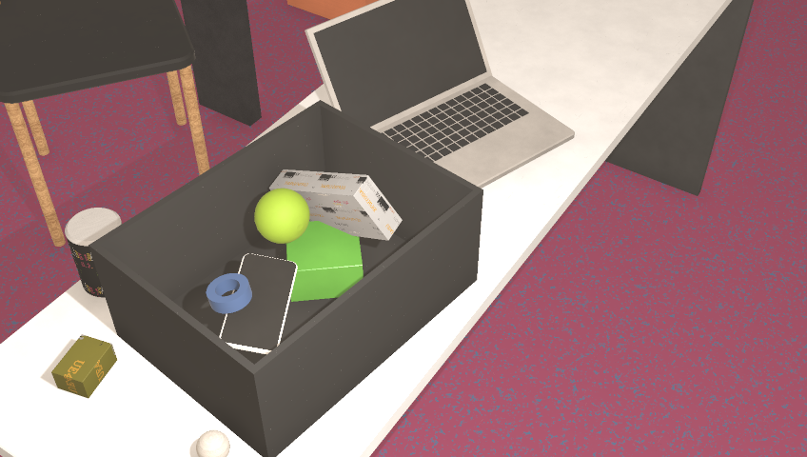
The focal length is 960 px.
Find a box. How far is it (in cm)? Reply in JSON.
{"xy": [343, 202], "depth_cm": 126.9}
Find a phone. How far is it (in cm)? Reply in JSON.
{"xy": [263, 306], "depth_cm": 123.0}
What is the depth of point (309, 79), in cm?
288.6
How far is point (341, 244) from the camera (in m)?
1.327
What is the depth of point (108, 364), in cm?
124.0
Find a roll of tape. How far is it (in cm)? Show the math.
Location: (230, 301)
Endpoints: (208, 300), (250, 286)
Size in the image = √((250 − 208)² + (300 − 286)²) = 44 px
Real size ≈ 5.4 cm
Depth = focal length × real size / size in the image = 960 × 5.4 / 44 = 117.8 cm
